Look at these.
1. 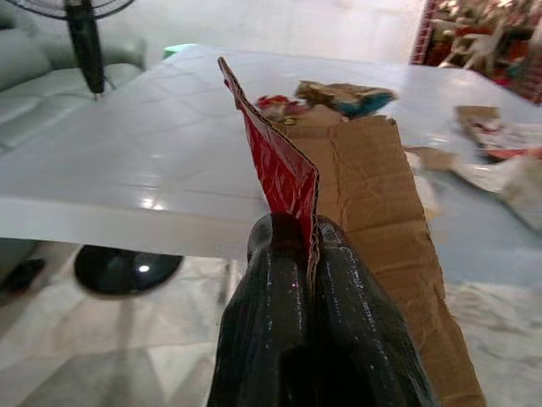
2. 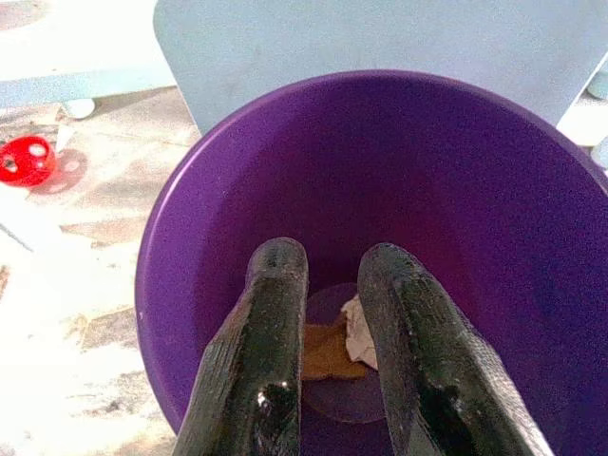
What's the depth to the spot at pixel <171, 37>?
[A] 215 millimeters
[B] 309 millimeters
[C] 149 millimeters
[B] 309 millimeters
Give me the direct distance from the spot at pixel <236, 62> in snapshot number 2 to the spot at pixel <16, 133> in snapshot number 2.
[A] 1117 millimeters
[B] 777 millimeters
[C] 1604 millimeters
[A] 1117 millimeters
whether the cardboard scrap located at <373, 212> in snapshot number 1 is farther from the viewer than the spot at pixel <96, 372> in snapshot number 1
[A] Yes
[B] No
[B] No
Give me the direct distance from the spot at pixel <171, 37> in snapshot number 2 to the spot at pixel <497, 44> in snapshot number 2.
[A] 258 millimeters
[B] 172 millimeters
[A] 258 millimeters
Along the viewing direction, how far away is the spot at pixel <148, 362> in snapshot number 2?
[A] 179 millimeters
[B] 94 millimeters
[A] 179 millimeters
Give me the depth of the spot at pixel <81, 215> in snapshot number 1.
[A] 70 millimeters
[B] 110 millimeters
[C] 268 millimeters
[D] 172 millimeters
[C] 268 millimeters
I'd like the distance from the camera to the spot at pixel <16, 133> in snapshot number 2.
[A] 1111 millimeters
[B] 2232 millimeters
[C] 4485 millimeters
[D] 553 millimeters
[A] 1111 millimeters
